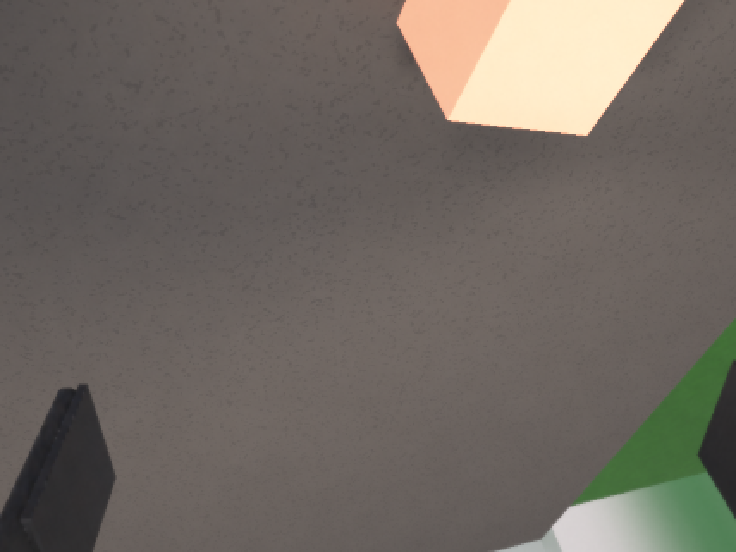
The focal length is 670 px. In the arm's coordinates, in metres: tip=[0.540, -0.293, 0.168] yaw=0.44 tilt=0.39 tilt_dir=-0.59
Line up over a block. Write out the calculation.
Block: pixel (533, 6)
Spot straight below the gripper: (290, 53)
Gap right in the image: about 0.041 m
Gap up in the image: about 0.028 m
Image right, in the arm's axes = (cos(yaw), sin(yaw)) = (cos(0.44), sin(0.44)) = (0.905, 0.426)
Image up, in the arm's axes = (-sin(yaw), cos(yaw)) = (-0.426, 0.905)
Move = gap right * image right + gap up * image up = 0.041 * (0.905, 0.426) + 0.028 * (-0.426, 0.905) = (0.025, 0.043) m
Goal = tip + move = (0.540, -0.293) + (0.025, 0.043) = (0.565, -0.250) m
Distance to move = sqrt(0.025^2 + 0.043^2) = 0.050 m
Already lined up (within 0.02 m)? 0.050 >= 0.02, so no
